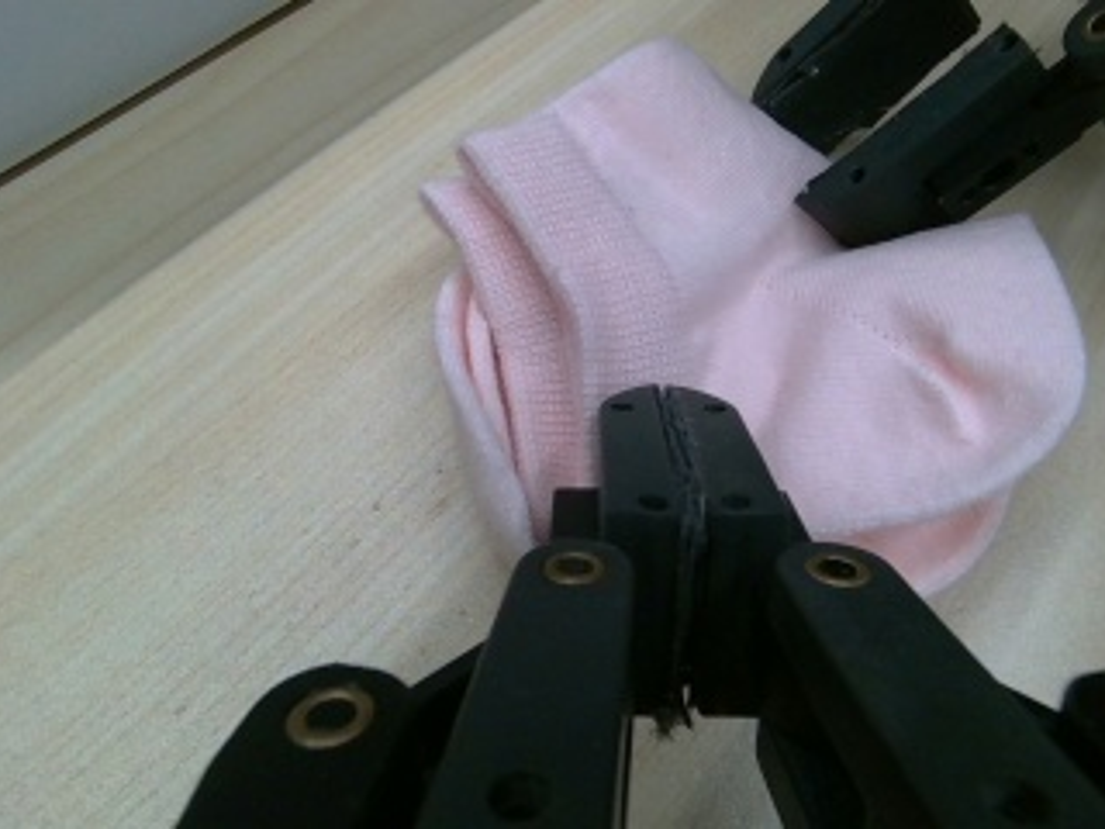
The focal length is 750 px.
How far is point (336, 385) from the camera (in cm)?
13.1
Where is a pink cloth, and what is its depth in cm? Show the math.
Position in the image: (889, 354)
Endpoints: (445, 286), (1078, 339)
Size in the image = sqrt((1078 - 445)^2 + (339 - 286)^2) = 635 px
Real size: about 7.9 cm
Distance from the camera = focal length * real size / size in the image = 750 * 7.9 / 635 = 9.3 cm
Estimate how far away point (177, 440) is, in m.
0.12
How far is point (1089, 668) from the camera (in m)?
0.11
